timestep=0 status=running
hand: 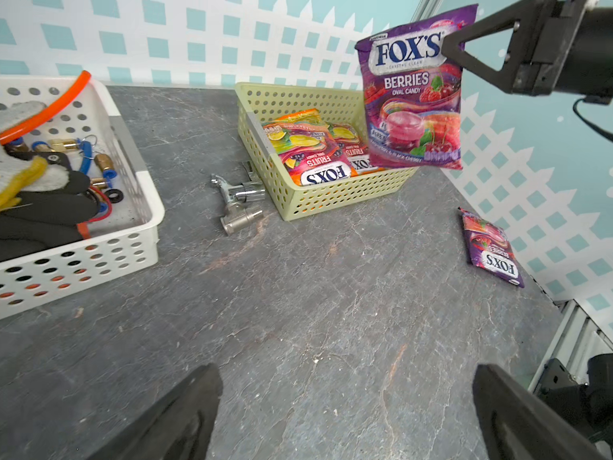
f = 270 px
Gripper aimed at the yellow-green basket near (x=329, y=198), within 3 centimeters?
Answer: nope
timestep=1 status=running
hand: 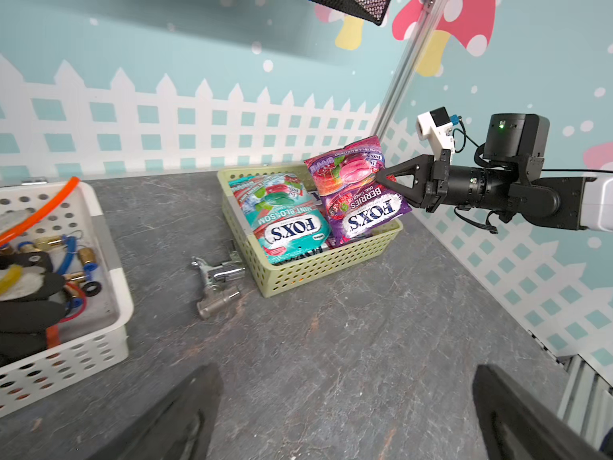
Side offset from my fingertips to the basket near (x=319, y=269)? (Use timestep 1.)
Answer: 3.7 centimeters to the left
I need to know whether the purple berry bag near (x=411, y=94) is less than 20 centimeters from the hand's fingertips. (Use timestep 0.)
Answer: nope
